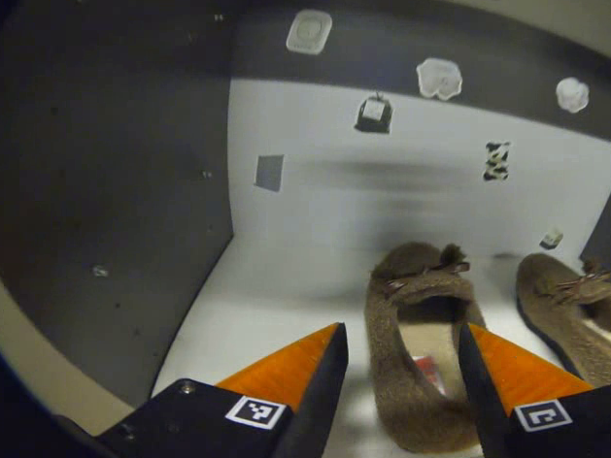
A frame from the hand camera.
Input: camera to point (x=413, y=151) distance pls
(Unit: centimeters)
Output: around 29.6 cm
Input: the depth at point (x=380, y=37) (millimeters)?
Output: around 234 mm
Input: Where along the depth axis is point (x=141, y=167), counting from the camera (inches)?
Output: around 7.3 in
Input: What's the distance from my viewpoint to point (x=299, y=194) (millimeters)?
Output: around 347 mm
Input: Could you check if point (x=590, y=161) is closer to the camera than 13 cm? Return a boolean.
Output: false
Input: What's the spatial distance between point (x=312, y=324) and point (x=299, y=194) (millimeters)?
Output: around 161 mm
